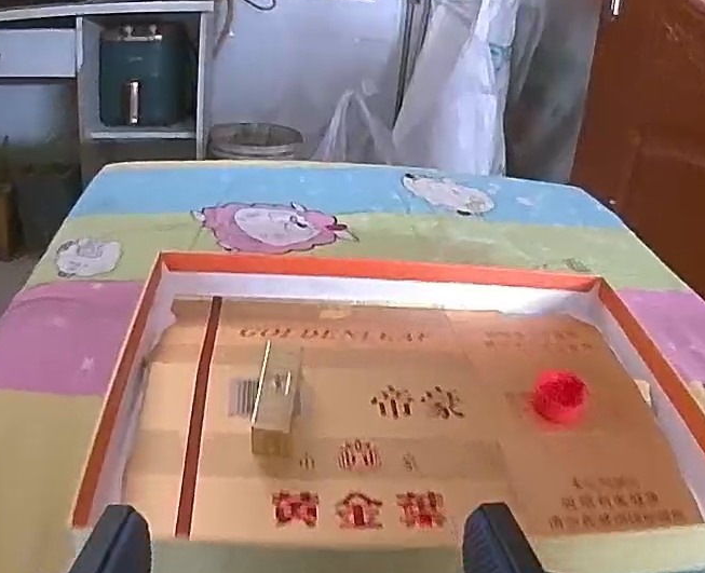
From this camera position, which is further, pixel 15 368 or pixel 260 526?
pixel 15 368

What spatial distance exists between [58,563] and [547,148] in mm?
1650

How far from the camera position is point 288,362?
0.327 meters

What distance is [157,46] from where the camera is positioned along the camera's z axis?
1663 mm

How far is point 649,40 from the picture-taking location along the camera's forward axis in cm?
94.6

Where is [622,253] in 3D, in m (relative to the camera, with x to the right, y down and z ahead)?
(0.252, -0.035, 0.585)

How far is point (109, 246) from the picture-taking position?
485 mm

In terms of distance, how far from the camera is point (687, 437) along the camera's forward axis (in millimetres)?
322

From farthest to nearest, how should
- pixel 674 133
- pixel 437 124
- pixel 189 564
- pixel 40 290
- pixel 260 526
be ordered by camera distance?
pixel 437 124, pixel 674 133, pixel 40 290, pixel 260 526, pixel 189 564

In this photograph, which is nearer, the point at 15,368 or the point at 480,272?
the point at 15,368

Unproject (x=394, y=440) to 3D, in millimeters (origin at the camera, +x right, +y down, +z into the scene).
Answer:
(21, 74, 314)

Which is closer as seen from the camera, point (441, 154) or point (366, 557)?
point (366, 557)

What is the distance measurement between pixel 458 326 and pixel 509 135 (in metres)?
1.495

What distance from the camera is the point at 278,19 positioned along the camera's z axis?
1.997 meters

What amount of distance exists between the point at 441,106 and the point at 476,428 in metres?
1.321

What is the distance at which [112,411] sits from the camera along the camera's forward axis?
0.929ft

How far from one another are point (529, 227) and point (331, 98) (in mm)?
1648

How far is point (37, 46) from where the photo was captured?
58.84 inches

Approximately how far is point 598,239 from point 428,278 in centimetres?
26.0

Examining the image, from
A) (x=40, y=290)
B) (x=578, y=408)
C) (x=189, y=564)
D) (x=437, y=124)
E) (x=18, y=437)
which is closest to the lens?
(x=189, y=564)

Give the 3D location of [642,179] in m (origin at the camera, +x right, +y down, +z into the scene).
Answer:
(0.468, -0.178, 0.991)

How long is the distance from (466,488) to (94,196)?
44.4 cm

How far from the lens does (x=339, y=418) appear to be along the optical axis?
326 millimetres
